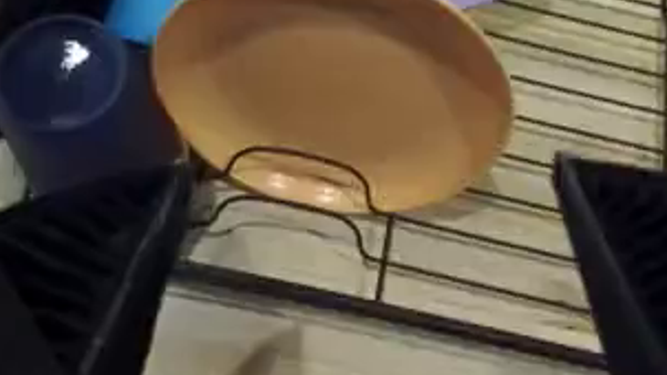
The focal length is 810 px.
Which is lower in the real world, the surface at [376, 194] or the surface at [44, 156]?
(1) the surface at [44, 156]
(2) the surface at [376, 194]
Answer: 2
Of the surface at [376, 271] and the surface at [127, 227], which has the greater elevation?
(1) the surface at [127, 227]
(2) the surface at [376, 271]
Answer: 1
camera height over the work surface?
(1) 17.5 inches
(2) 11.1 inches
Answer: 1
